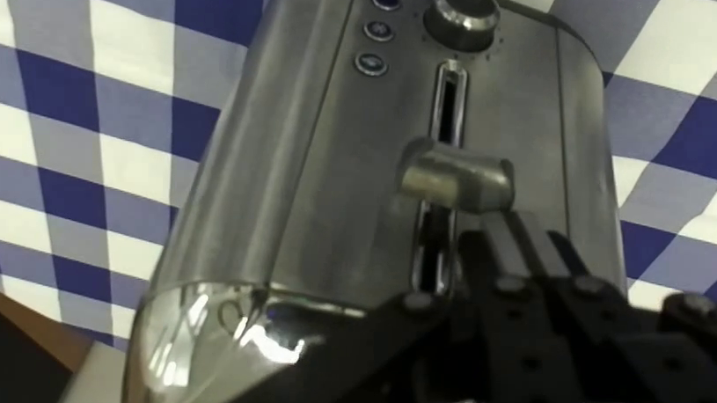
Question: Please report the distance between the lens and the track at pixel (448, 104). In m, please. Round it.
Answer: 0.21

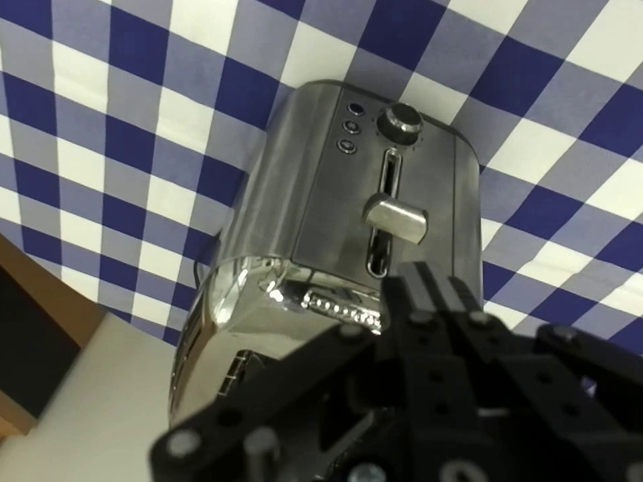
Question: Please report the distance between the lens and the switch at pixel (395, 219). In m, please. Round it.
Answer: 0.24

